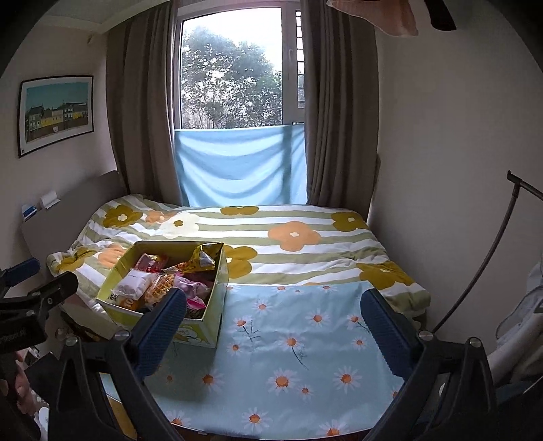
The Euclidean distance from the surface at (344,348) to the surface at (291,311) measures 0.169 m.
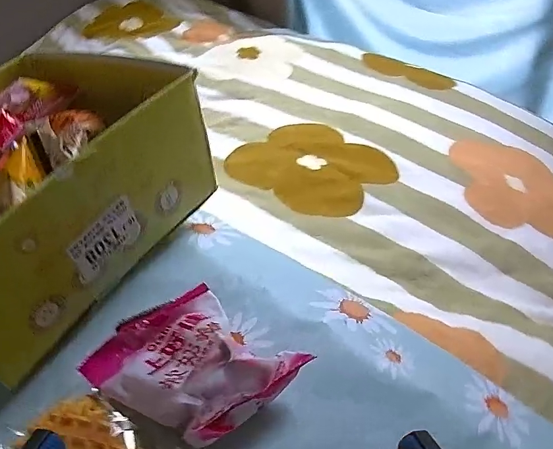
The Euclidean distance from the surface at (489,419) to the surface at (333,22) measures 1.502 m.
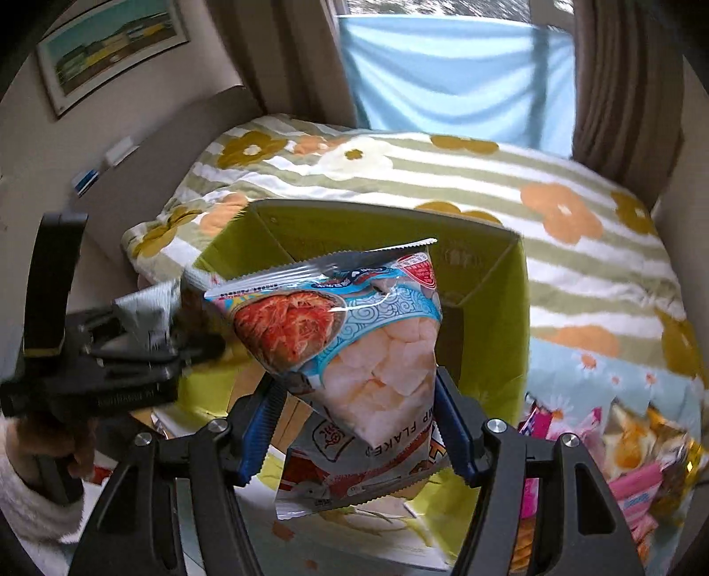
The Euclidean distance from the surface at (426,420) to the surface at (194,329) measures 0.163 m.
